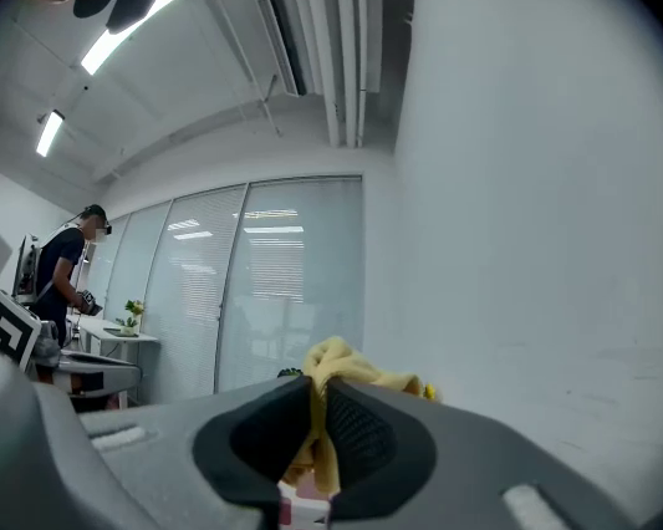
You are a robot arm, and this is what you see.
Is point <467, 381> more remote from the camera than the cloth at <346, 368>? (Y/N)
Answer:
Y
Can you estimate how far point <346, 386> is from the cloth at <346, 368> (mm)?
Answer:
Straight line: 17 mm.
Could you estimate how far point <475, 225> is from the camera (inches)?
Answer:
19.7 in from the camera.
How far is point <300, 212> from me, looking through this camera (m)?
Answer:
Around 1.502 m.
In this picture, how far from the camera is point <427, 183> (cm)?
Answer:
About 89.3 cm.
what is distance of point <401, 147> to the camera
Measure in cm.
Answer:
Its depth is about 135.0 cm.
